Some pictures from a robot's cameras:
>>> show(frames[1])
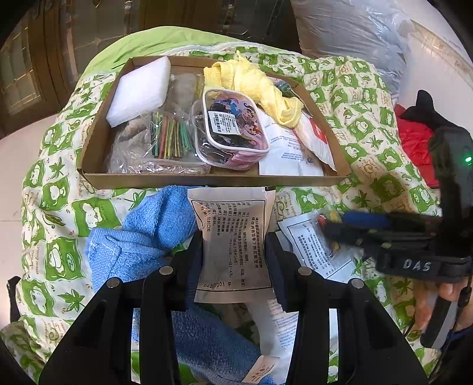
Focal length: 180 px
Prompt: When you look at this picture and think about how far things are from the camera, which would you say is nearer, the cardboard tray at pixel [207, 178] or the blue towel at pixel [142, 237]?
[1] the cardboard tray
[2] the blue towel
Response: [2] the blue towel

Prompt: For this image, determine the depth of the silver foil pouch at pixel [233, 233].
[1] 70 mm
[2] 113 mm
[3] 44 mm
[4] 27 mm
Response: [2] 113 mm

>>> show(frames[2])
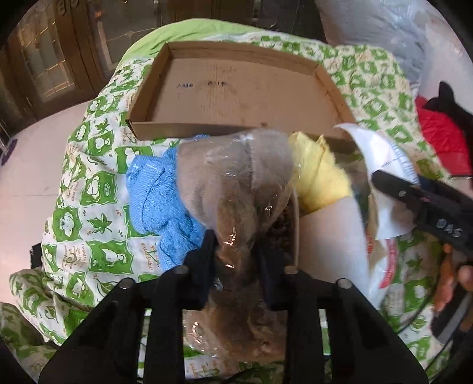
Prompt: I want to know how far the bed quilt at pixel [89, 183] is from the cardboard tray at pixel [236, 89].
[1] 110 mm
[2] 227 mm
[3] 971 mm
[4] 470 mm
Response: [2] 227 mm

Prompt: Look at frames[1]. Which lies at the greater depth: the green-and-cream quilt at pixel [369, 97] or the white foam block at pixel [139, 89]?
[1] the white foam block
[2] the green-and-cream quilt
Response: [2] the green-and-cream quilt

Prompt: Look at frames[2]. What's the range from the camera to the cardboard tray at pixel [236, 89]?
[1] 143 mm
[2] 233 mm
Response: [2] 233 mm

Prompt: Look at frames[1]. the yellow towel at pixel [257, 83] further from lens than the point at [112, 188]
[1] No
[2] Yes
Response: [2] Yes

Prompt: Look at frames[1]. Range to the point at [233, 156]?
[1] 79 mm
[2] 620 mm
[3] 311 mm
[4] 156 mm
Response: [4] 156 mm

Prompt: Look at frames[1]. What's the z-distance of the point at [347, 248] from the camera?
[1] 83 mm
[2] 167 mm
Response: [2] 167 mm

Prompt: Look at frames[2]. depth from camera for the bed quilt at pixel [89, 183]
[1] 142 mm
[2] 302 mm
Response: [1] 142 mm

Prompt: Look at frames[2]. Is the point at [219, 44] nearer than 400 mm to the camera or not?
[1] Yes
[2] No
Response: [1] Yes

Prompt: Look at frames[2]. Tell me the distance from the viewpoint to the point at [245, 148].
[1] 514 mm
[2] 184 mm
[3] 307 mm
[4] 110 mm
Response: [4] 110 mm

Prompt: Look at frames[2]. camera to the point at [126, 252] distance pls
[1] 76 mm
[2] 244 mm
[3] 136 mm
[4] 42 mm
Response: [3] 136 mm

